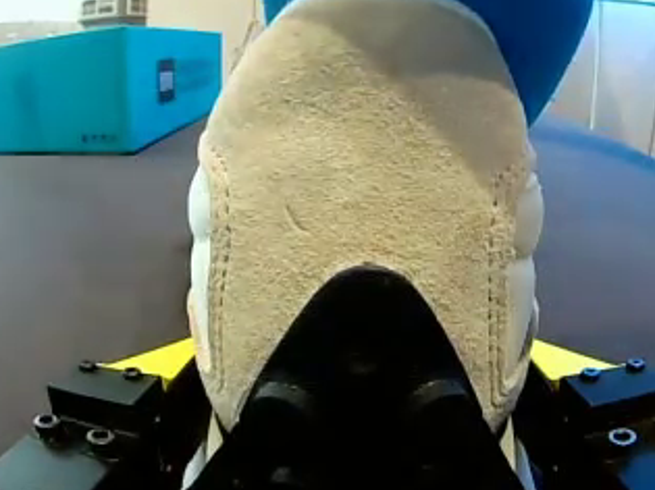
Distance of the surface at x=13, y=368 from the lens? No need to be exact. Say it as you would aloud.
One hundred forty-two millimetres.

Distance of the surface at x=132, y=102 from camera < 300 millimetres? (Y/N)
N.

Depth reading at the surface at x=283, y=113? No need to be exact. Say it as you would aloud.
Seventy-eight millimetres.

Range to the surface at x=208, y=104? No need to be exact. Say it as you would aloud.
Six hundred eighty-five millimetres.

Report the depth value at the surface at x=462, y=154. No need to be exact. Say it as you would aloud.
Seventy-five millimetres.

